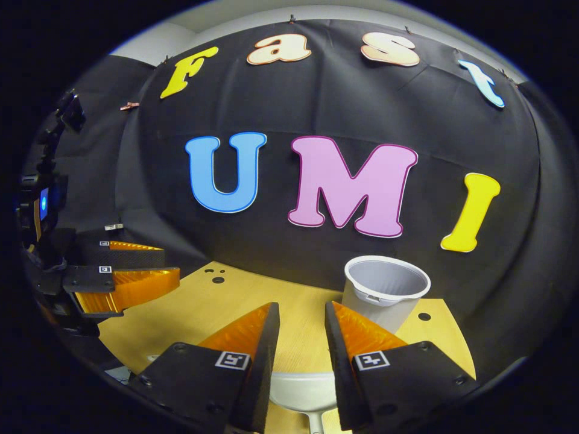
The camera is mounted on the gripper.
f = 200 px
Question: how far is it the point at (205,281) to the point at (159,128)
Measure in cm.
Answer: 73.7 cm

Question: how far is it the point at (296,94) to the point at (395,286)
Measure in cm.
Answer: 68.0 cm

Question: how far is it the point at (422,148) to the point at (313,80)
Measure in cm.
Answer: 35.2 cm

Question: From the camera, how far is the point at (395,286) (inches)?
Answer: 18.7 in

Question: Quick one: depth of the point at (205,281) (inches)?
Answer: 26.7 in

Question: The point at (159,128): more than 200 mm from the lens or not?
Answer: Yes

